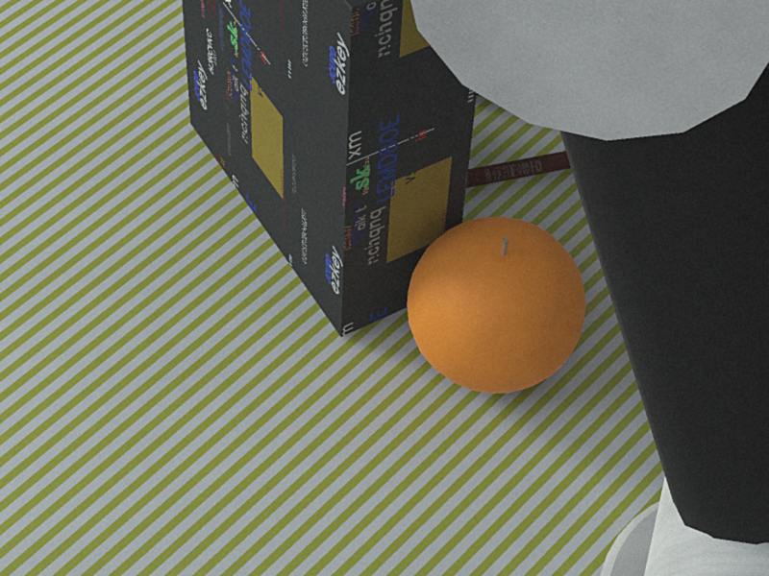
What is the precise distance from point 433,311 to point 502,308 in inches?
1.27

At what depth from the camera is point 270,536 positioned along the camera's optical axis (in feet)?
2.578

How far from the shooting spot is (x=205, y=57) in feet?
2.842

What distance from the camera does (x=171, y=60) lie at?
961mm

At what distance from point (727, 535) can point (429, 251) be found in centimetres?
23.1

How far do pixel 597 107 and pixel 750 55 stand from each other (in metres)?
0.045

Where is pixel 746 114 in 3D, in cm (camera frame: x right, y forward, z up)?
(9.8, 48.9, 4.7)

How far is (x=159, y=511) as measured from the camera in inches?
31.16

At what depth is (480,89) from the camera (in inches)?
18.56

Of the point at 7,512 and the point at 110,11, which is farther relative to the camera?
the point at 110,11

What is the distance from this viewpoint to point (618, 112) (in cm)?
46.4

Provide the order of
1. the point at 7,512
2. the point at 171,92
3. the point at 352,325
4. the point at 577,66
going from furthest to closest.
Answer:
the point at 171,92
the point at 352,325
the point at 7,512
the point at 577,66

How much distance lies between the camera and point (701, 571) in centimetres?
63.1

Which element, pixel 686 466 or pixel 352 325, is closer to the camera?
pixel 686 466

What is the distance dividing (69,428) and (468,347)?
186mm

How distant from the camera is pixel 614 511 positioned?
80.0cm

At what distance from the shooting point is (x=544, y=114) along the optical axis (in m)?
0.472

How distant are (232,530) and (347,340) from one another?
0.378 feet

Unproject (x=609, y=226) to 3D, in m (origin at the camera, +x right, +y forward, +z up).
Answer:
(0.067, 0.532, 0.018)

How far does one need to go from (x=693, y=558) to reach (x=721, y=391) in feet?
0.313

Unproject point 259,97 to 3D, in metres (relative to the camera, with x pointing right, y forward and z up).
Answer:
(-0.057, 0.820, 0.087)

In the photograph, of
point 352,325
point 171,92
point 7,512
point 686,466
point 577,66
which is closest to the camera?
point 577,66

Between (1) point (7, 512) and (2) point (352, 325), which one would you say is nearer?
(1) point (7, 512)
